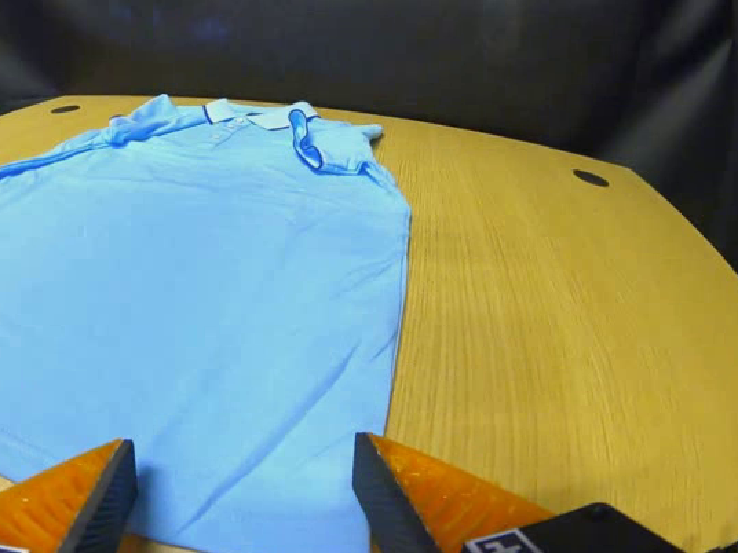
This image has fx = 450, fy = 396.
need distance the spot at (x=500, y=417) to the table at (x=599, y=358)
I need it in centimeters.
approx 9 cm
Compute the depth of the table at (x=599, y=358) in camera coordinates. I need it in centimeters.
The table at (x=599, y=358) sits about 23 cm away.
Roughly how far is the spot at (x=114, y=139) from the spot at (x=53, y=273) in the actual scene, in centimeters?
approx 28 cm
